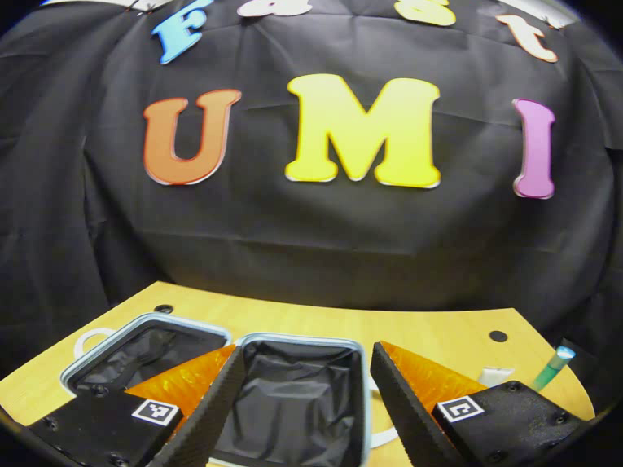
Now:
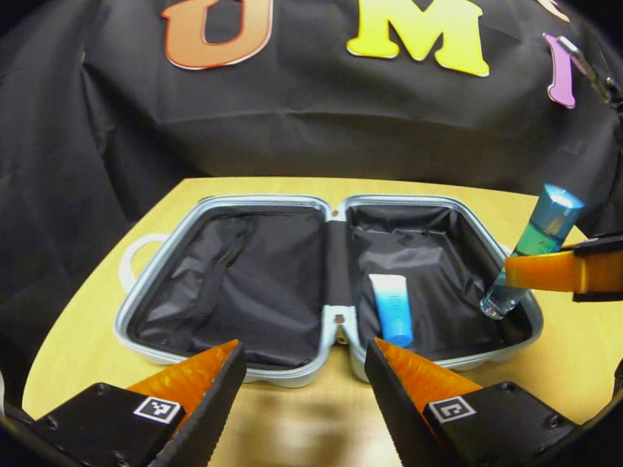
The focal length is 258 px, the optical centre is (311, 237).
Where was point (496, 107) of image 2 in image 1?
[445, 222]
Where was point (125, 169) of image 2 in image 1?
[112, 258]
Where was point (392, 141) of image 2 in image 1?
[330, 268]
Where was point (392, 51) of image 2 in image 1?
[330, 173]
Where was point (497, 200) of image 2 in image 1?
[444, 323]
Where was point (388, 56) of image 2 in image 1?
[325, 180]
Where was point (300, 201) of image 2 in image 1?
[216, 330]
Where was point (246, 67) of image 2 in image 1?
[204, 187]
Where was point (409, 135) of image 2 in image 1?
[347, 262]
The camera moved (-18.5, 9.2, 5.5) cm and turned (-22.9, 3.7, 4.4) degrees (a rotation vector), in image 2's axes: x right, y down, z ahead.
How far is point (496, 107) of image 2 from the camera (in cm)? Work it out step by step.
Same point in image 1: (445, 222)
Lens distortion: too large to triangulate
Estimated depth ≈ 43.6 cm
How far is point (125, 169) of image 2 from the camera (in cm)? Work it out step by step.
Same point in image 1: (112, 258)
Lens distortion: too large to triangulate
Estimated depth ≈ 57.4 cm
